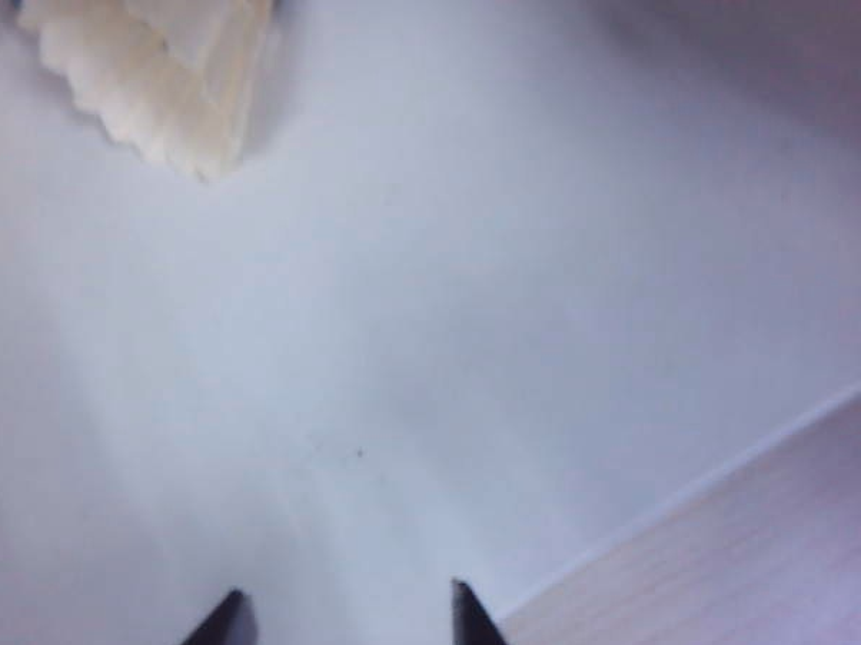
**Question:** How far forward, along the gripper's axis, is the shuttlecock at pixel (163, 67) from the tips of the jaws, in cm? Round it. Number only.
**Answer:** 17

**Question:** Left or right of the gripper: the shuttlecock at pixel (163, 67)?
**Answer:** left

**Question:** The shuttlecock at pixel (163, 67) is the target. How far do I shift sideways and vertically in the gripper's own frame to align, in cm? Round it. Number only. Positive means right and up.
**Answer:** (-8, 5)

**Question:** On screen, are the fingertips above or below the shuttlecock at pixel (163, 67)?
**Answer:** below

